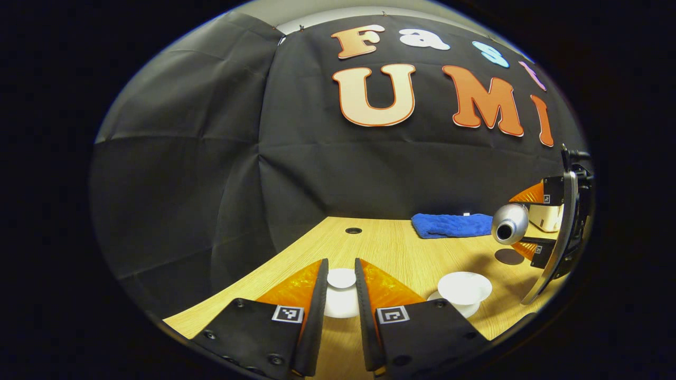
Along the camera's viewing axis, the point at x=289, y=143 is 0.63 m out.
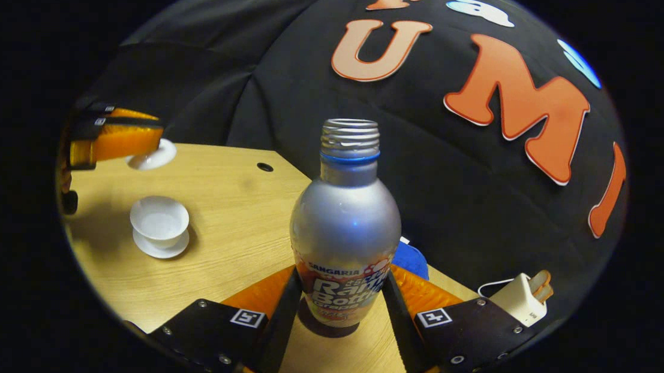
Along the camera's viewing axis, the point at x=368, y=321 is 0.20 m out.
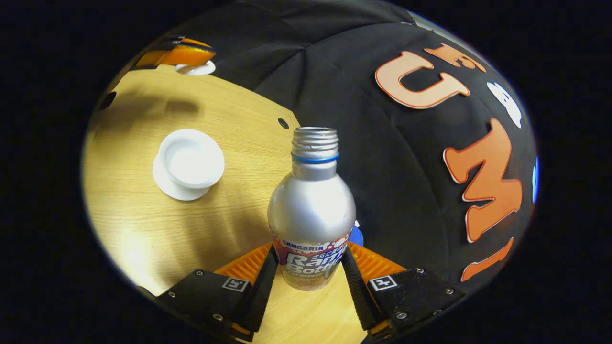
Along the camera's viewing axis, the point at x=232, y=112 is 0.33 m out.
